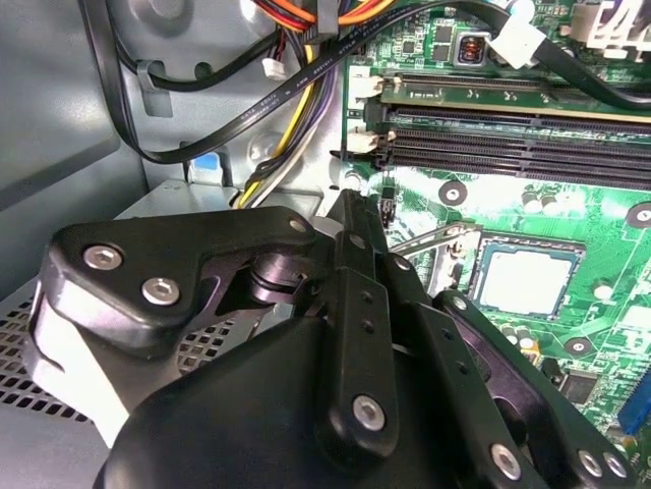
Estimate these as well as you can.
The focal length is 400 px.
Of pixel x=388, y=280 and pixel x=582, y=396, is the latter farther from the camera? True or false? True.
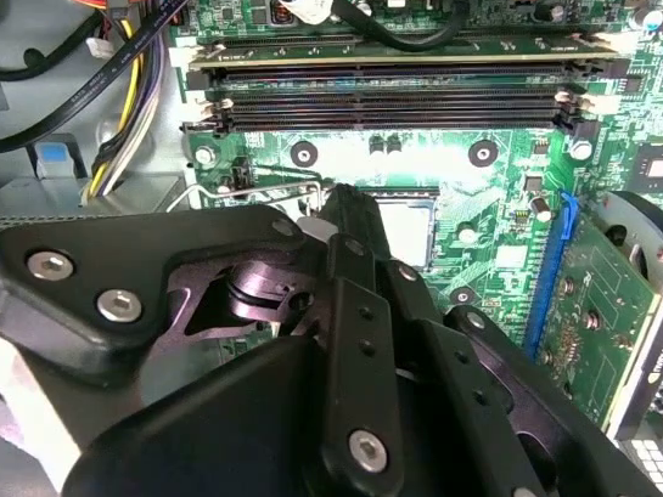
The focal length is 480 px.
Of pixel x=642, y=99 and pixel x=155, y=184, is the latter farther from the camera? True or false? True.
